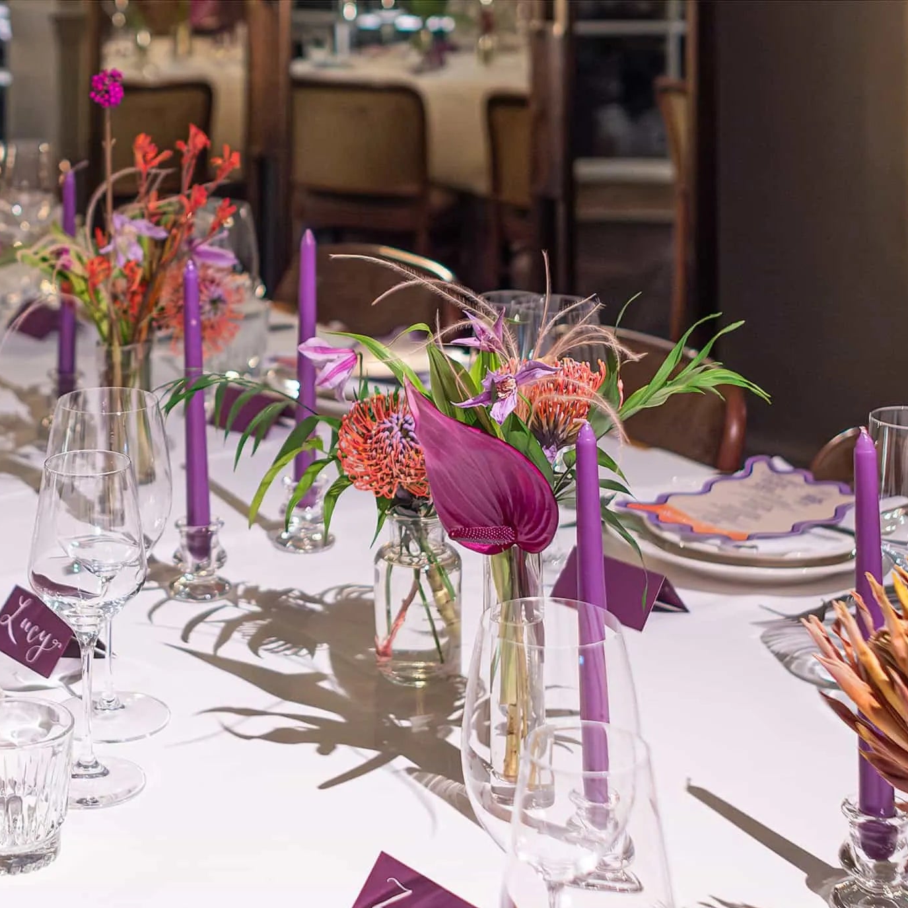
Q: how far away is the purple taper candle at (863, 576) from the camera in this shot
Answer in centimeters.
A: 133.4
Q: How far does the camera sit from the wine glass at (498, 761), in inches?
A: 50.4
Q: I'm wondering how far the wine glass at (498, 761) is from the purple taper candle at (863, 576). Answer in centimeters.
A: 21.9
